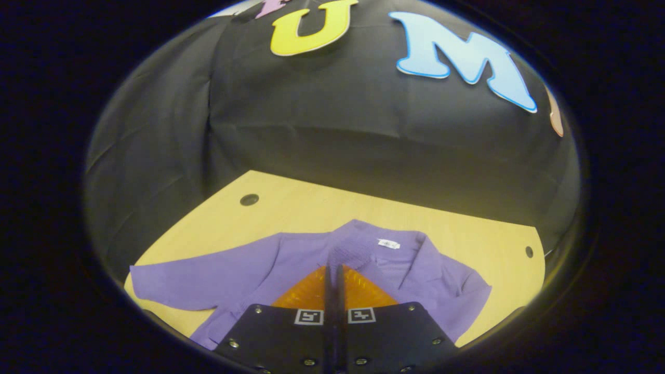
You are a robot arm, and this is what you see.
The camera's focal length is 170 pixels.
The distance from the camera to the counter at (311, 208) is 0.395 m.
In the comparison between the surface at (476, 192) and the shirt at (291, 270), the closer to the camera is the shirt at (291, 270).
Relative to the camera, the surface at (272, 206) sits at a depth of 0.393 m.
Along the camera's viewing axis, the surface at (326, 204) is 0.410 m out.
